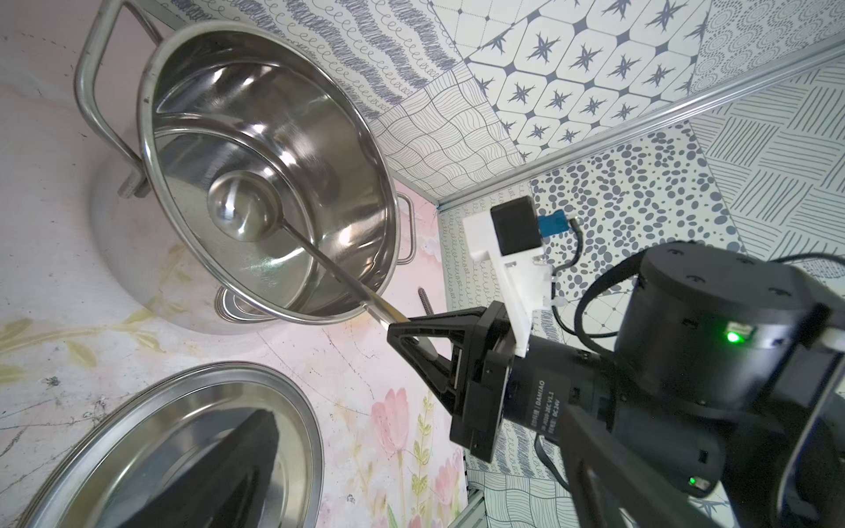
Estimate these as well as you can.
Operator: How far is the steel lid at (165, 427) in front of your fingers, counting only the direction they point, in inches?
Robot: 4.6in forward.
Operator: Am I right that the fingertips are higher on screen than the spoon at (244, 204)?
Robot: No.
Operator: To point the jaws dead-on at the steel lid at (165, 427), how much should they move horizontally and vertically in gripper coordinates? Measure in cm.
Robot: You'd move 23.5cm to the left and 17.1cm down.
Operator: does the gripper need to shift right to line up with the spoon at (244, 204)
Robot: no
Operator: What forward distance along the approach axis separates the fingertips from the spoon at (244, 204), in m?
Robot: Approximately 0.236m.
